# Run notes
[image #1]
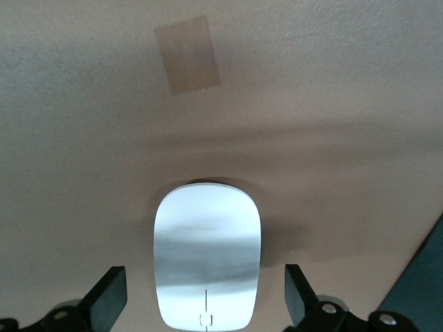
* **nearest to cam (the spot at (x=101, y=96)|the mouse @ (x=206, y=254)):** spot at (x=101, y=96)
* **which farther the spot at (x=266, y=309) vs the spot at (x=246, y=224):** spot at (x=266, y=309)
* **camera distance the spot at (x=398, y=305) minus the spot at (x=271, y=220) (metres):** 0.028
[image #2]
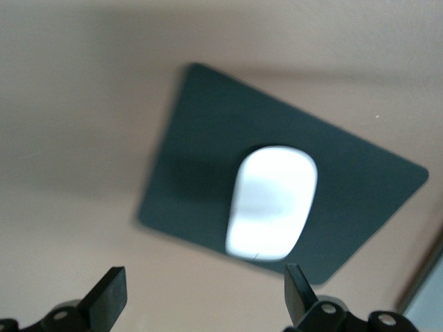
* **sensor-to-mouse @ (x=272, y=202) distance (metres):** 0.221
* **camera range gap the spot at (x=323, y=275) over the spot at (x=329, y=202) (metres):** 0.045
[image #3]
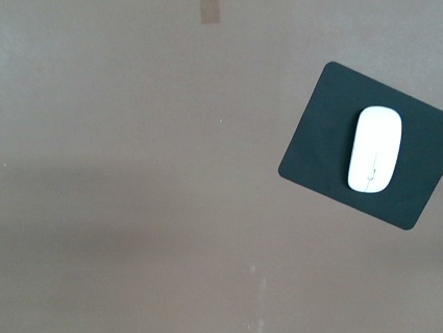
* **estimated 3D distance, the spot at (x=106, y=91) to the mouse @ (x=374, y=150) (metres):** 0.362
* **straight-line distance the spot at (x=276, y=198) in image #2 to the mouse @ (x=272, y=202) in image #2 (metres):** 0.005
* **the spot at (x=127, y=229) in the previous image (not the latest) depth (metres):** 0.262
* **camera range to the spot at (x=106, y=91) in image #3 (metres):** 0.544
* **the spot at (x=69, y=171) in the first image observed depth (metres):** 0.147
